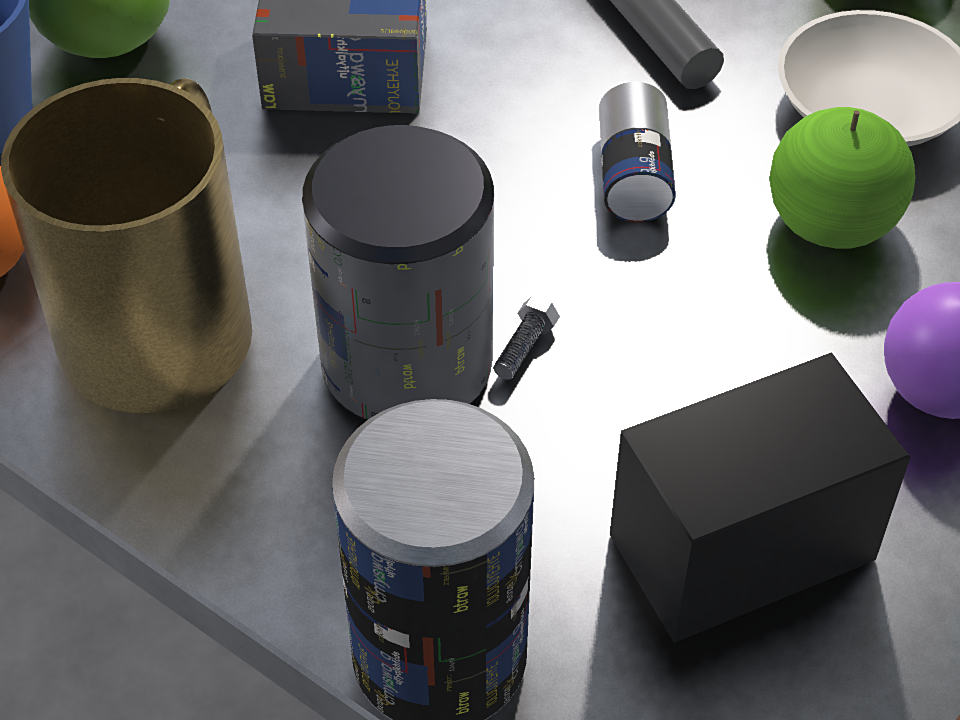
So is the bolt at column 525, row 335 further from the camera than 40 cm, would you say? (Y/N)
Y.
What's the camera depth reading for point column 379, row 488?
54.6 cm.
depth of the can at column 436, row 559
53.3 cm.
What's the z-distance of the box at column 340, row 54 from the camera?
80.7 cm.
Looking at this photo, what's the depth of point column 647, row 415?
71.8 cm.
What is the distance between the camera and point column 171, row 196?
73.3 cm.
